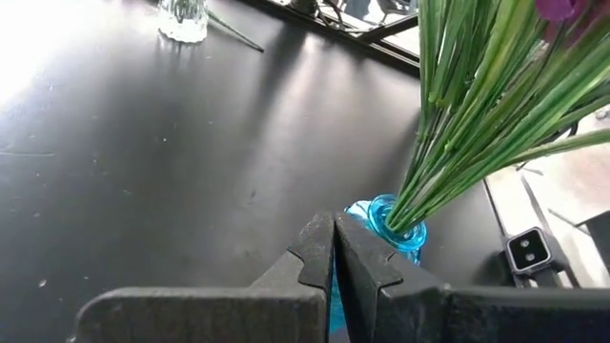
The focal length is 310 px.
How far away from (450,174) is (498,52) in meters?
0.047

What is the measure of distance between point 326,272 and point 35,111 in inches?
13.89

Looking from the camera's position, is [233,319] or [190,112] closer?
[233,319]

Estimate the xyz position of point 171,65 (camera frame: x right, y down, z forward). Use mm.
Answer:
(-179, -143, 403)

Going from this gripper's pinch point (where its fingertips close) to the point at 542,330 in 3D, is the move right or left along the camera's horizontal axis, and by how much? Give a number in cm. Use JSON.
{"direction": "right", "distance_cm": 1.7}

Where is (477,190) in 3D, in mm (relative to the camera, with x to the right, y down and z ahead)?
(258, 24, 465)

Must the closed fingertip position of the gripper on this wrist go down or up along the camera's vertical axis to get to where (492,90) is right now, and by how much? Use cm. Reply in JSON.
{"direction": "up", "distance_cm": 4.9}

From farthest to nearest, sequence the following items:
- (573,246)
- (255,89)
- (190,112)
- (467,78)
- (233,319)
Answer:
(573,246) → (255,89) → (190,112) → (467,78) → (233,319)

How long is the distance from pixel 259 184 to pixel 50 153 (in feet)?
0.611

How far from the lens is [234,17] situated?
1.813 feet

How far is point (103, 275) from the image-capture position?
0.726 ft

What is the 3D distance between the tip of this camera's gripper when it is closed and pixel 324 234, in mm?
27

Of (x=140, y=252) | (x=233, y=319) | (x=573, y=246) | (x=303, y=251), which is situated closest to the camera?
(x=233, y=319)

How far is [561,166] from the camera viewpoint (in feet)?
8.516

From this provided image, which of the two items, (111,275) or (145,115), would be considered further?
(145,115)

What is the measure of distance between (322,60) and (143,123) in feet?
1.136

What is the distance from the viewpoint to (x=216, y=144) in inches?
13.44

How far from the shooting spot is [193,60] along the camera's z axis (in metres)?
0.428

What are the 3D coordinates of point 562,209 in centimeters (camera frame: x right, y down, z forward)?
(179.5, 24.6, 214.0)

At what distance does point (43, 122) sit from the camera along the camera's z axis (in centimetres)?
28.4

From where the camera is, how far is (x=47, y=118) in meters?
0.288

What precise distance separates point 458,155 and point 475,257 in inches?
11.99

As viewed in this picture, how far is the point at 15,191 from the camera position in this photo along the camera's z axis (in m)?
0.237

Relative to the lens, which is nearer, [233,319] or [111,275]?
[233,319]

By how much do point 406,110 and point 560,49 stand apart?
18.70 inches

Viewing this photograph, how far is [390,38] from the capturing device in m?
0.699

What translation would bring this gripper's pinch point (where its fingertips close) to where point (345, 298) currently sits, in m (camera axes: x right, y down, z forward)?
(0.001, 0.016, -0.024)
